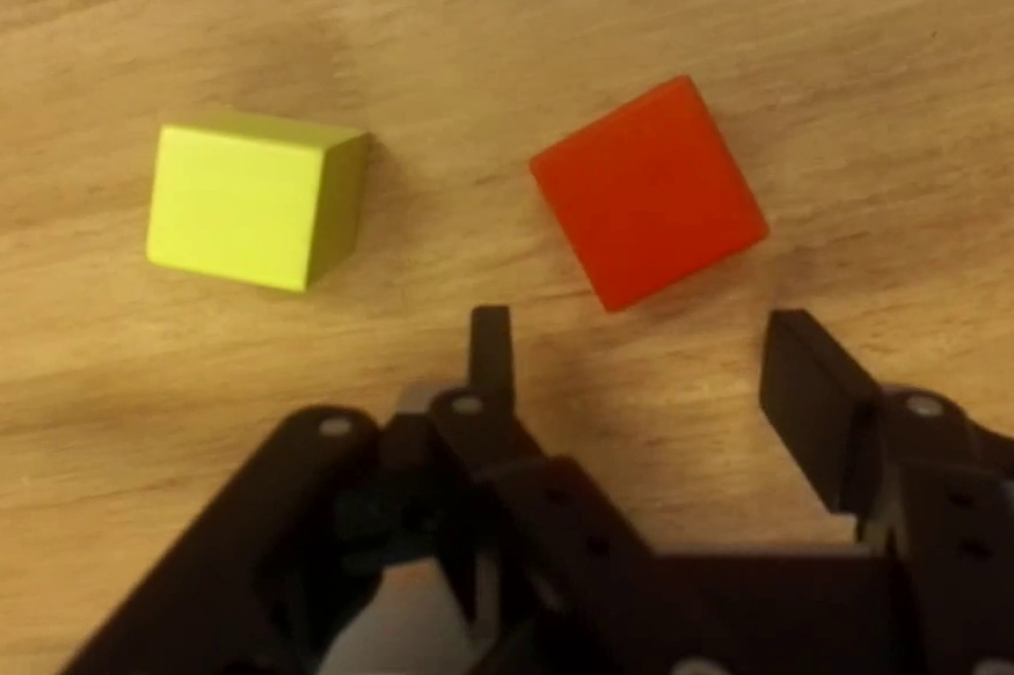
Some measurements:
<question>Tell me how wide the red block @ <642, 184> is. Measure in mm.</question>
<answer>32 mm</answer>
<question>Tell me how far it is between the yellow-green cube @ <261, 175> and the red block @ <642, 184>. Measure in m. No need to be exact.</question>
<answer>0.07 m</answer>
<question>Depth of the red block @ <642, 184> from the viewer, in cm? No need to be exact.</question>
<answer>15 cm</answer>
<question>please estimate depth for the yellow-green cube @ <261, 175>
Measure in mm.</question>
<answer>164 mm</answer>
